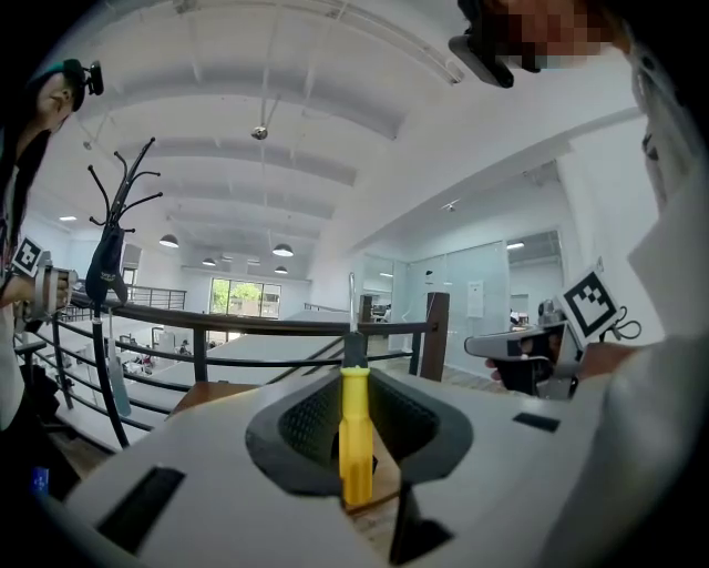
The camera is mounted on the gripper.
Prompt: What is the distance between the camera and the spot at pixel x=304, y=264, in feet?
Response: 22.4

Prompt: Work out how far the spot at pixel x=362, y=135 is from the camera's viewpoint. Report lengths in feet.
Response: 7.7

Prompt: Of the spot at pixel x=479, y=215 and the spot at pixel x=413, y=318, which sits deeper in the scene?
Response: spot at pixel x=413, y=318

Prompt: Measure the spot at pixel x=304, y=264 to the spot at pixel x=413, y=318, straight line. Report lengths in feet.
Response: 15.7

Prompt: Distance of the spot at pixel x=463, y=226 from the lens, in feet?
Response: 10.1

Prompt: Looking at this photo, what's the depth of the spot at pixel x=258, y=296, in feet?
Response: 19.5

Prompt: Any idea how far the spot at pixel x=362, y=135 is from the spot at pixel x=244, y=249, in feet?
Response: 19.6

